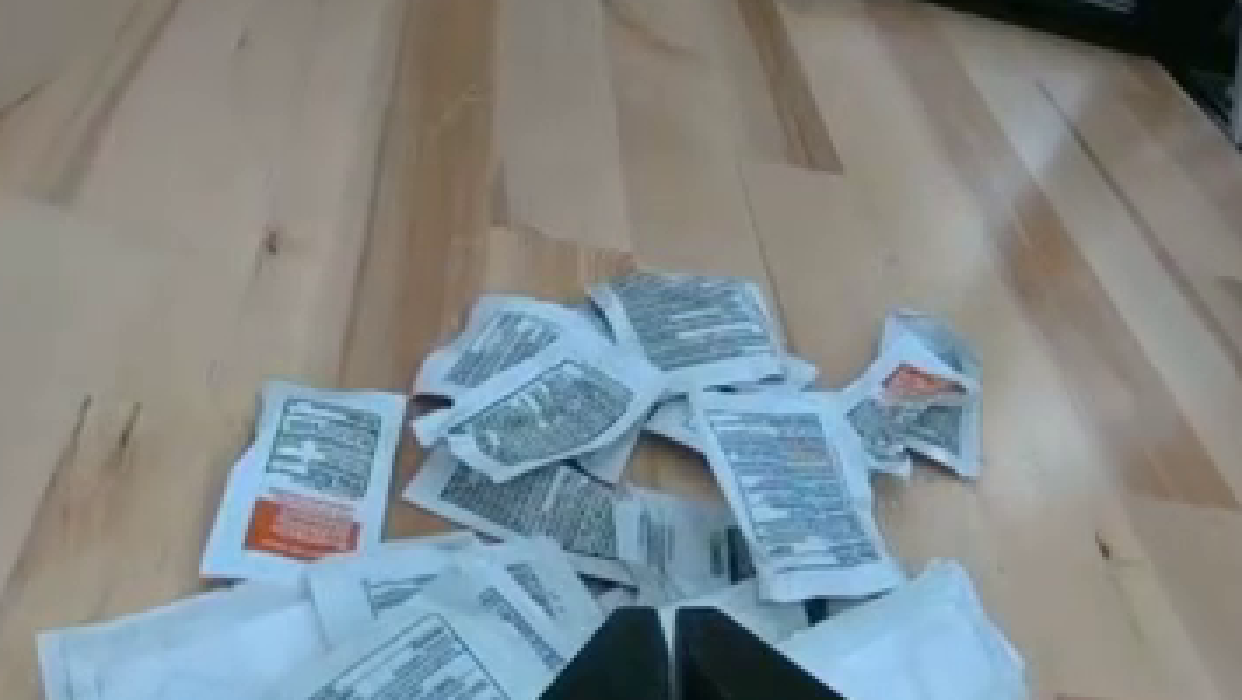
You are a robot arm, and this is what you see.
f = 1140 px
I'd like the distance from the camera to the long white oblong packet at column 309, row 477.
0.242 metres.

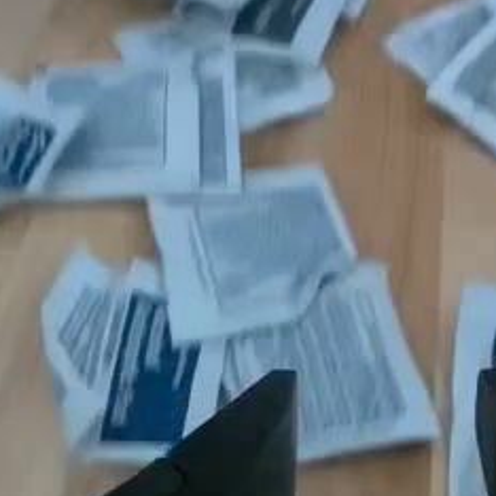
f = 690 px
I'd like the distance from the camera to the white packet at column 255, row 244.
0.179 metres.

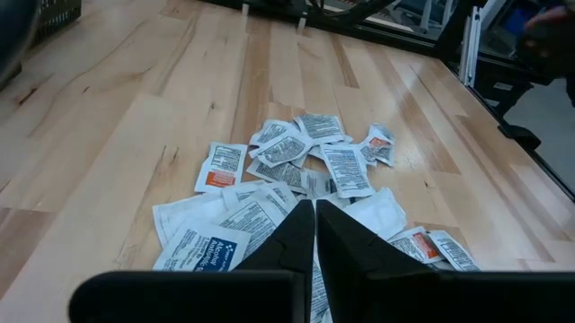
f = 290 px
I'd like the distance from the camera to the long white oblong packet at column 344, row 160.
0.276 metres.

